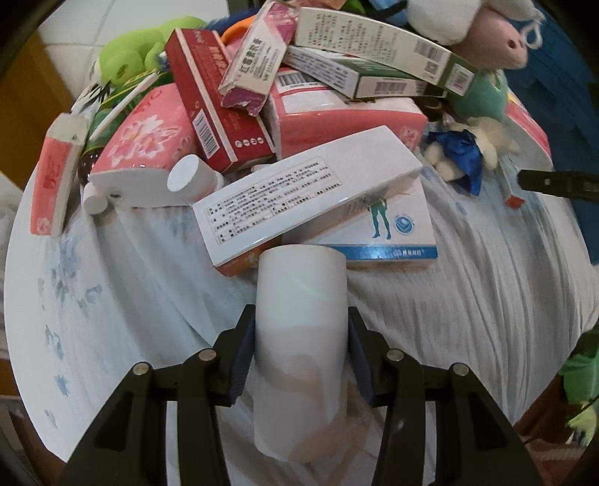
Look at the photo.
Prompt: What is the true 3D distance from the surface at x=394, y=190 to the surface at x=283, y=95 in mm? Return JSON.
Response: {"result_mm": 93}

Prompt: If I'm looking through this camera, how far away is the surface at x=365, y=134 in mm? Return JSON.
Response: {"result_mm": 129}

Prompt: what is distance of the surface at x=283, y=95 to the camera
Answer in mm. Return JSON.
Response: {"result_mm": 123}

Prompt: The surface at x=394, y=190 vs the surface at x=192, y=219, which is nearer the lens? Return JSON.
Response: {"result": "surface at x=394, y=190"}

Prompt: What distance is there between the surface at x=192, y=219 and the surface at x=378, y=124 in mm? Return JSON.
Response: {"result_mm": 150}

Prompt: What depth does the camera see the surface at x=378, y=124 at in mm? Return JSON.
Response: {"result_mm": 138}

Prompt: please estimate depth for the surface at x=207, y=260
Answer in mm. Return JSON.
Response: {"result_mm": 144}

